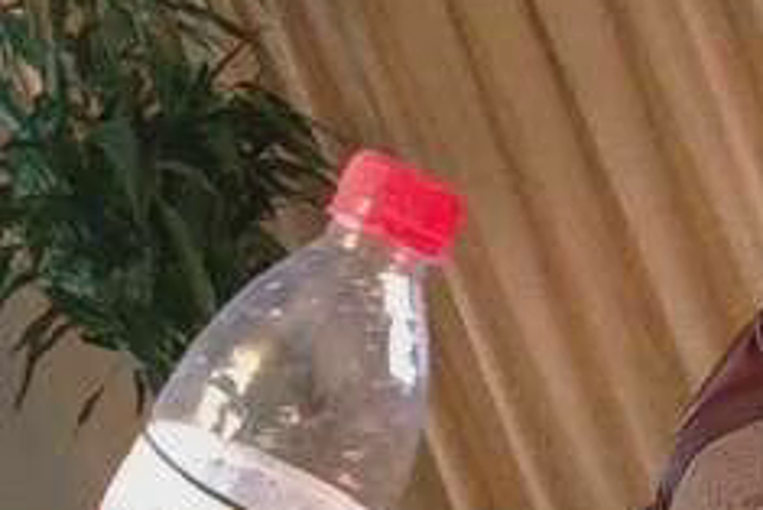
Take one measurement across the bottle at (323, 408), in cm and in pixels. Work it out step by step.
Physical size ≈ 6.3 cm
Opposite edges: (185, 353), (420, 447)
Size in pixels = sqrt((420 - 185)^2 + (447 - 353)^2) = 253 px
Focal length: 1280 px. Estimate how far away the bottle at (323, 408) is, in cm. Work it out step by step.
Distance = focal length * physical size / size in pixels = 1280 * 6.3 / 253 = 31.9 cm
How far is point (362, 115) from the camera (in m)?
2.83
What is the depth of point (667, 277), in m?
2.52
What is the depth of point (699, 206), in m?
2.47
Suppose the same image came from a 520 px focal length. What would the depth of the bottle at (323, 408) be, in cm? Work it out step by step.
Distance = focal length * physical size / size in pixels = 520 * 6.3 / 253 = 12.9 cm
